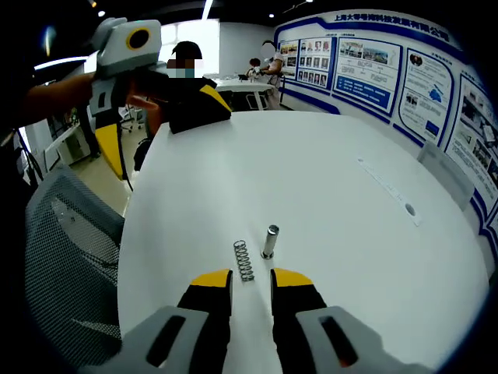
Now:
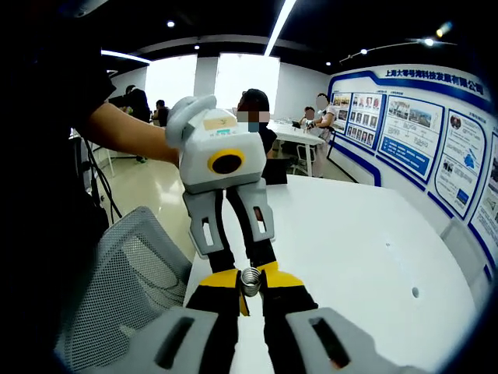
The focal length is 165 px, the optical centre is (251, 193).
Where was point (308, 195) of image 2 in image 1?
[256, 125]
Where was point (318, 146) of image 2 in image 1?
[268, 93]
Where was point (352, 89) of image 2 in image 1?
[299, 36]
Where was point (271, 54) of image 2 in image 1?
[209, 17]
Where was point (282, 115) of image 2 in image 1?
[227, 72]
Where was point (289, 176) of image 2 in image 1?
[234, 113]
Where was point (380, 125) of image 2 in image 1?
[333, 65]
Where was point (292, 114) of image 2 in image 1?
[238, 70]
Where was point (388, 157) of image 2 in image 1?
[345, 94]
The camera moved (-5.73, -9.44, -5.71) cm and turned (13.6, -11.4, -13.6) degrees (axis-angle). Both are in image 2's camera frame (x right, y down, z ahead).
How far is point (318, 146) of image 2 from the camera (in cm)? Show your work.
Match in image 1: (268, 93)
Lens distortion: too large to triangulate
Depth: about 242.0 cm
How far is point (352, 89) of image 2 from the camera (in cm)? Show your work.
Match in image 1: (299, 36)
Lens distortion: too large to triangulate
Depth: about 265.5 cm
